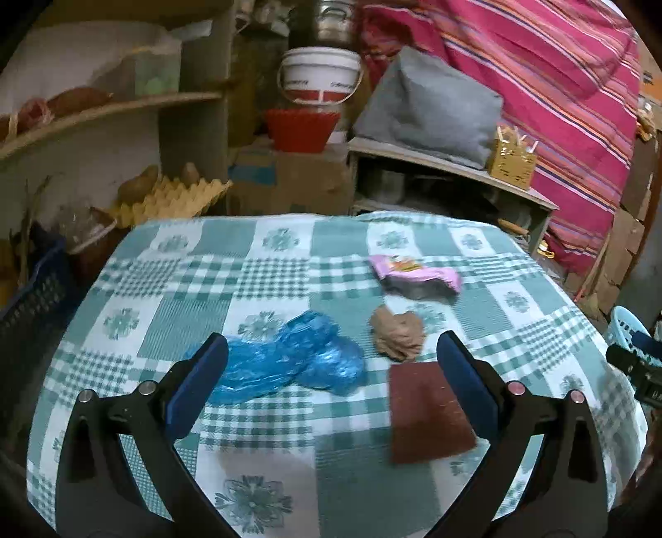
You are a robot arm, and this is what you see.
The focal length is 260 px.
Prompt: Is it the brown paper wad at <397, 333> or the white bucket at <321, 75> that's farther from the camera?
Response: the white bucket

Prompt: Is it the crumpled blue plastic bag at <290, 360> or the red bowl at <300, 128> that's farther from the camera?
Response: the red bowl

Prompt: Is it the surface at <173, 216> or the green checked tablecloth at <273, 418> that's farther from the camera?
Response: the surface at <173, 216>

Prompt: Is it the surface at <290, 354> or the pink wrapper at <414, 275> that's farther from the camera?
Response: the pink wrapper at <414, 275>

